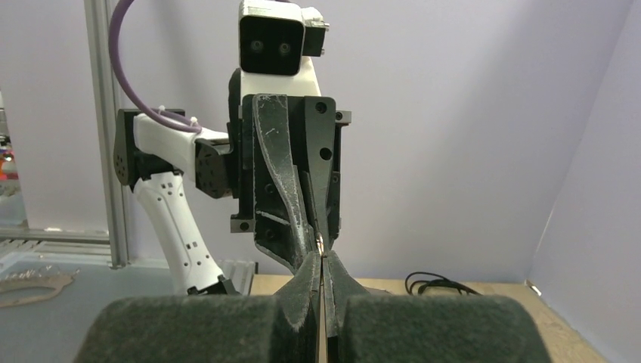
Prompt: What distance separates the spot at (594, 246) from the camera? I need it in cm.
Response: 72 centimetres.

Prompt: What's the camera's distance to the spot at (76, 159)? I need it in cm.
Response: 76 centimetres.

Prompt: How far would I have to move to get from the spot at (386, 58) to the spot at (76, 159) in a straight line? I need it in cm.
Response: 74 centimetres.

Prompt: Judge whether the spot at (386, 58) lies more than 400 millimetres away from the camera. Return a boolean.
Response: True

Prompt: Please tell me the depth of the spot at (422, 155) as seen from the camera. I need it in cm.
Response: 76 centimetres.

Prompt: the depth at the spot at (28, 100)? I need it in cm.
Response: 71 centimetres.

